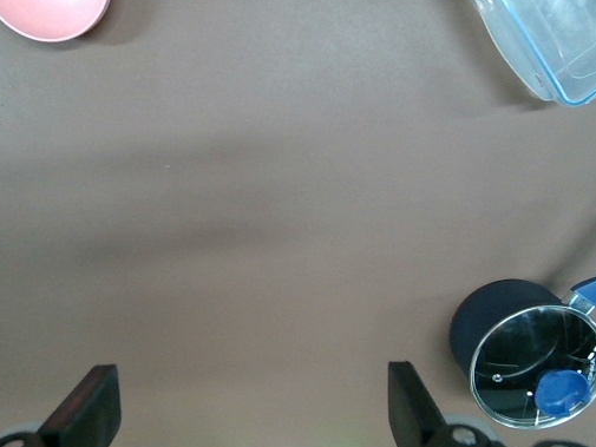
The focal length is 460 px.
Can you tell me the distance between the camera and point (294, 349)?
0.639 m

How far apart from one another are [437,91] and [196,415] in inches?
21.64

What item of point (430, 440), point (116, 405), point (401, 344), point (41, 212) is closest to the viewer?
point (430, 440)

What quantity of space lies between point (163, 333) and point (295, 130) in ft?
1.070

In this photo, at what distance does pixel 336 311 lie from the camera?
62.6 centimetres

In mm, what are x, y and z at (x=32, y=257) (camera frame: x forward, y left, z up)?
(584, 346, -44)

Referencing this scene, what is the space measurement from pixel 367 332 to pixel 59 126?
1.565 ft

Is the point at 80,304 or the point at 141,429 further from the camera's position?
the point at 141,429

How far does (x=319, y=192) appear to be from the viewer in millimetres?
576

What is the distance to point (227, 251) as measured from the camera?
1.947 ft

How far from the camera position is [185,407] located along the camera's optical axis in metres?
0.659

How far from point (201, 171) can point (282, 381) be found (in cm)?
31.7

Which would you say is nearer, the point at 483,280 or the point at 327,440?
the point at 483,280

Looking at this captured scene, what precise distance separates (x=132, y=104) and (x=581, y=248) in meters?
0.606

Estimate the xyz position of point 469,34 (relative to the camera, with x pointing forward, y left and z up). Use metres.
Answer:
(0.530, -0.201, 0.222)

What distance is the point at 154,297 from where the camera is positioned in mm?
607

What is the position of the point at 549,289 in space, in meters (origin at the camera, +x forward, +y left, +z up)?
(0.631, -0.341, -0.089)

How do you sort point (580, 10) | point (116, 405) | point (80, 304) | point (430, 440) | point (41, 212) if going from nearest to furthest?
point (430, 440), point (116, 405), point (580, 10), point (41, 212), point (80, 304)

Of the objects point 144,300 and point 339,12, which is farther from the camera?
point 144,300

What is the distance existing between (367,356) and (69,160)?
0.471m

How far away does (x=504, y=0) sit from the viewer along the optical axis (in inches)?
17.96

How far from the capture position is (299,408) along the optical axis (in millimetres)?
668

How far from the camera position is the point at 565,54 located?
51.1cm
